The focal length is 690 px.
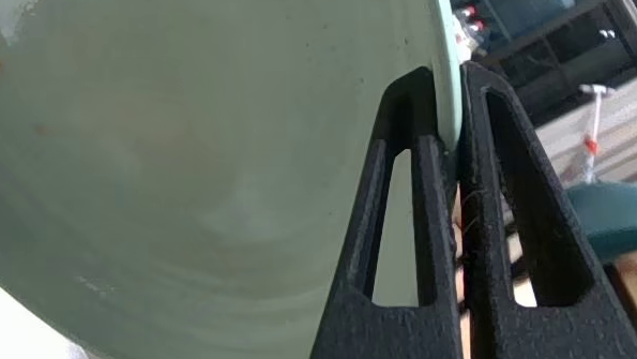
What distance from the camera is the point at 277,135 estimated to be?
155 mm

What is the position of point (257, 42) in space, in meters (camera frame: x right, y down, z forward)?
(-0.013, -0.029, 0.145)

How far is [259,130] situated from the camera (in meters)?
0.158

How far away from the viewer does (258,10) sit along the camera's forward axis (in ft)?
0.462

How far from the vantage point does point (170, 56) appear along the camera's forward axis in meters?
0.162

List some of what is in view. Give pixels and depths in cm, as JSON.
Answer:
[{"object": "dish", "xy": [111, 39], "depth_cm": 16.8}]

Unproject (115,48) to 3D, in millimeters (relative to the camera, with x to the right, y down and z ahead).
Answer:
(-48, -32, 169)

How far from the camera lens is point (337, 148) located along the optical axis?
0.145 meters

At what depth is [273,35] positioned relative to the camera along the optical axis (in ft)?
0.466

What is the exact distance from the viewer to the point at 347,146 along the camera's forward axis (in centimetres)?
14.3

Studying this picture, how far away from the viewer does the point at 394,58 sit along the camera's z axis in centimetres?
12.2
